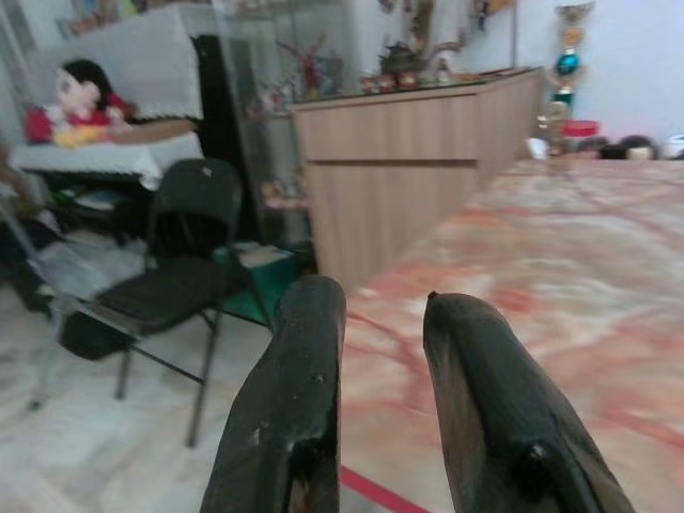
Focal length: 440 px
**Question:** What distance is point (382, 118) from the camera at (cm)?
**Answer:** 112.3 cm or so.

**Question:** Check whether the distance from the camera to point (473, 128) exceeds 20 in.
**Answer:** Yes.

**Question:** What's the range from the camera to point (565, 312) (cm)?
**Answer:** About 39.5 cm.

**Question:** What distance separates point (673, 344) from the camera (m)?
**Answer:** Depth: 0.340 m.

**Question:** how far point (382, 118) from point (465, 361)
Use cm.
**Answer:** Around 111.8 cm.

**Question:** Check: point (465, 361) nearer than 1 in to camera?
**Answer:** No.

